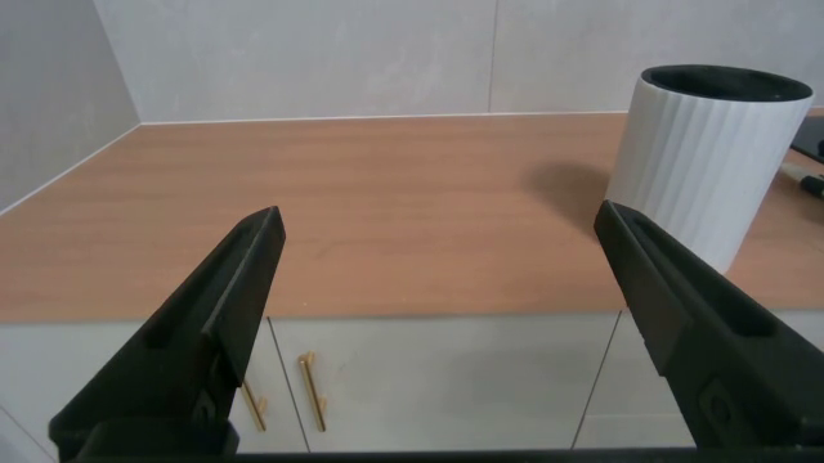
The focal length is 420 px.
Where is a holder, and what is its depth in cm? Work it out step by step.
Location: (708, 153)
Endpoints: (630, 111), (771, 182)
Apparent size = sqrt((771 - 630)^2 + (182 - 111)^2) = 158 px
Physical size: about 15.5 cm
Depth = focal length * physical size / apparent size = 420 * 15.5 / 158 = 41.2 cm
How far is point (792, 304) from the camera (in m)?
0.440
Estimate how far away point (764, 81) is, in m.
0.426
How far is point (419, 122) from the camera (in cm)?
90.6
